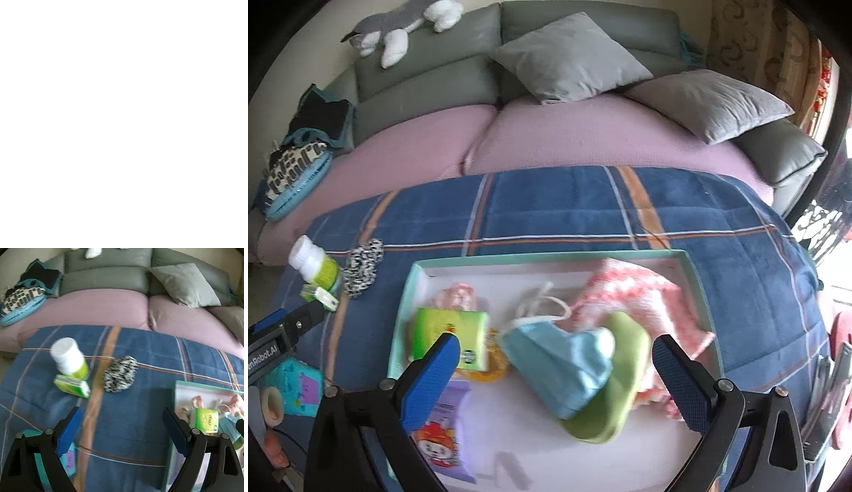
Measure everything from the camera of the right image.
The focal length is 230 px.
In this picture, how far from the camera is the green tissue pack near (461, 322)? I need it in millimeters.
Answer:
Roughly 167 millimeters.
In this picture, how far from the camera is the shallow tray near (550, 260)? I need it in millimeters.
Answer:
Roughly 225 millimeters.
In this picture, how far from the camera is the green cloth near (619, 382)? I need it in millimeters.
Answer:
Roughly 136 millimeters.
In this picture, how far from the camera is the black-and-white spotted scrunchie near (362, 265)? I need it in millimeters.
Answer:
Roughly 224 millimeters.
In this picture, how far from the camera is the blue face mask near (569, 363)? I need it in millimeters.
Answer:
Roughly 140 millimeters.
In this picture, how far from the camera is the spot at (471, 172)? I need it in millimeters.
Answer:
Roughly 408 millimeters.
